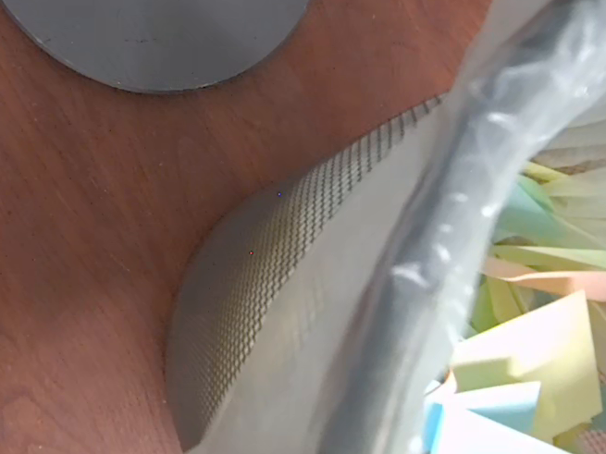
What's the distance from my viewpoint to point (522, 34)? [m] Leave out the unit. 0.096
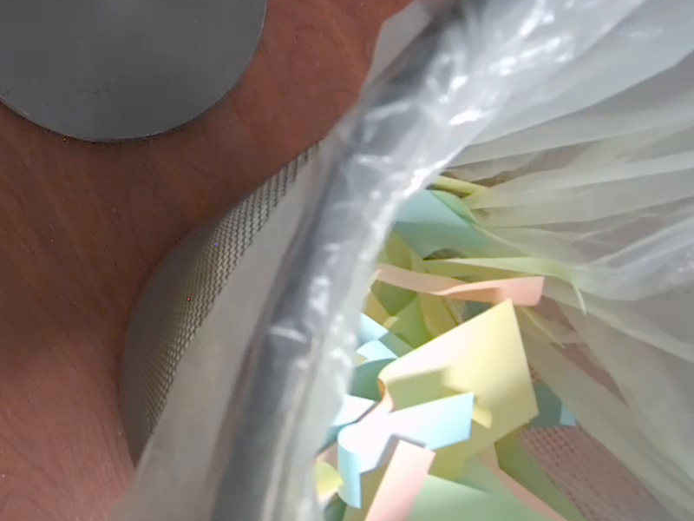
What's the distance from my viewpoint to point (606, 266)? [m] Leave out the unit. 0.236
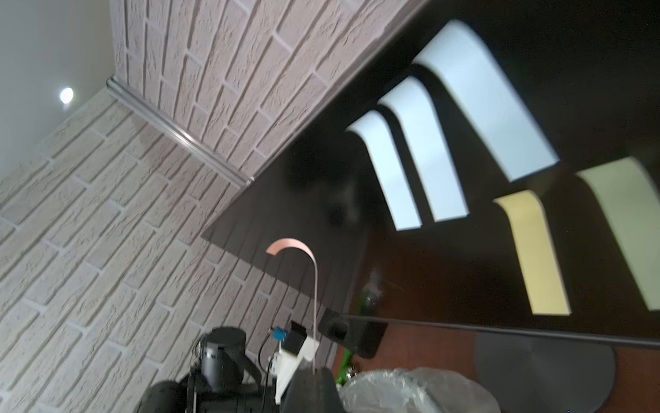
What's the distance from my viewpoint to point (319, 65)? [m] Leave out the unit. 0.545
